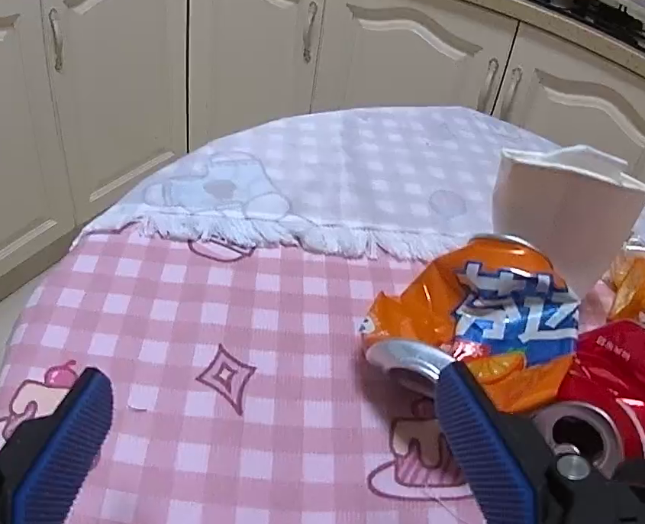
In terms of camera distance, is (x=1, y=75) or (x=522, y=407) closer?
(x=522, y=407)

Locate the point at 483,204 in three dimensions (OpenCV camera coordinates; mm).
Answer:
(115, -40, 319)

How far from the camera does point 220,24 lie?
105.3 cm

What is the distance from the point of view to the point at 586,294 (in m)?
0.245

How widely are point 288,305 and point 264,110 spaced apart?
1001 mm

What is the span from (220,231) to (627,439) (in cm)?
22.3

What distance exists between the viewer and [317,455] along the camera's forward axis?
0.173 m

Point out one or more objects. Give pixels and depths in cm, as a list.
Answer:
- crushed red can [628,393]: 15.0 cm
- pink checked tablecloth [193,499]: 15.0 cm
- crumpled white paper cup [567,209]: 21.3 cm
- crushed orange can [483,316]: 20.3 cm

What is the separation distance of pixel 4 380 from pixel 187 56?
118.6 centimetres

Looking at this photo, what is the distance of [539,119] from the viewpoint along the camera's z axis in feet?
2.644

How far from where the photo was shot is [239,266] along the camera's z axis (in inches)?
9.47

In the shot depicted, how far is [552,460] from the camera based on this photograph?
0.080 meters

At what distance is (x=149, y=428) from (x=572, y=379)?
16.6 cm

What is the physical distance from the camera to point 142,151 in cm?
118.3

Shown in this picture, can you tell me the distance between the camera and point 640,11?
672 millimetres

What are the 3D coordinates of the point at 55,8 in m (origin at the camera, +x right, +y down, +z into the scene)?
(-0.535, -0.521, 0.743)

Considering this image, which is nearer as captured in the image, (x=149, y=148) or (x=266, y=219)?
(x=266, y=219)

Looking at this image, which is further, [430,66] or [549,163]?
[430,66]
